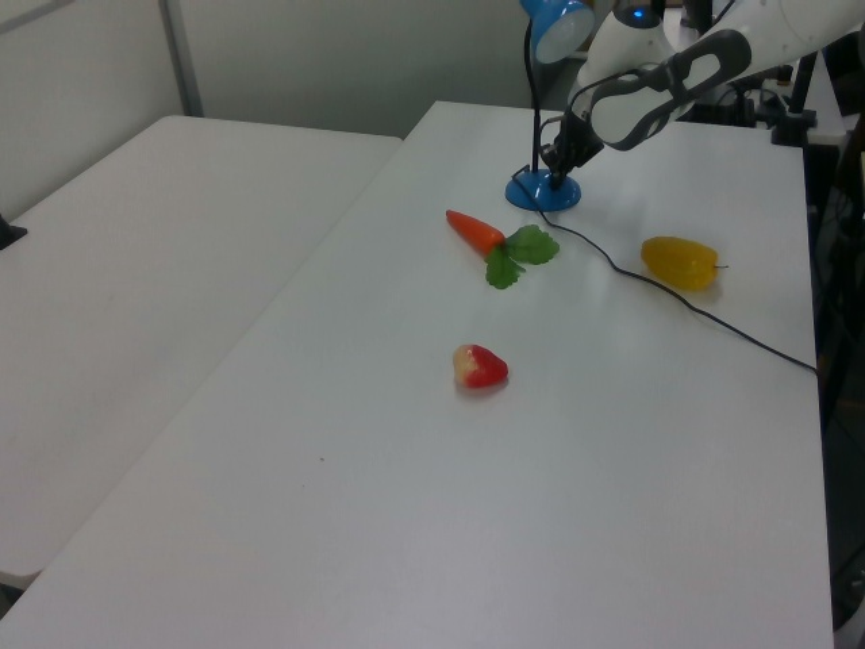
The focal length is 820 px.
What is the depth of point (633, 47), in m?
1.185
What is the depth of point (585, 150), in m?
1.399
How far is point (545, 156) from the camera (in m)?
1.381
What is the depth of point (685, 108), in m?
1.205
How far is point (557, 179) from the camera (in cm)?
146.0
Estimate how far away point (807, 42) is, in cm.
98.9
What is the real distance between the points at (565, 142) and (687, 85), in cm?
31.9
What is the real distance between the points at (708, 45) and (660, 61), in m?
0.157
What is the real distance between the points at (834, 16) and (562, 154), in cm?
51.4
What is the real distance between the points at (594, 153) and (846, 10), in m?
0.536
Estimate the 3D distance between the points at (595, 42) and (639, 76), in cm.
10.4
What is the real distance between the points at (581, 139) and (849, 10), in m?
0.473
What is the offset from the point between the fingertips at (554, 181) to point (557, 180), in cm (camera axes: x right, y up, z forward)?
0.2, -0.1, -2.2
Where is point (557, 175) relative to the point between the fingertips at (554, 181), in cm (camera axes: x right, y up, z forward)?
0.0, 0.6, -3.1
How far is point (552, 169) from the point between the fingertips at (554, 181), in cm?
6.7
